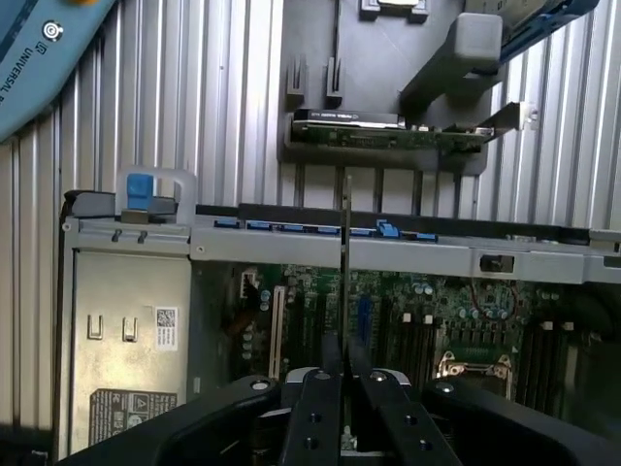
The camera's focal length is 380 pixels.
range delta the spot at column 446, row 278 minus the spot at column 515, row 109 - 112 millimeters.
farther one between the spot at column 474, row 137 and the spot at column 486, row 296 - The spot at column 486, row 296.
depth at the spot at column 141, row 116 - 369 millimeters.
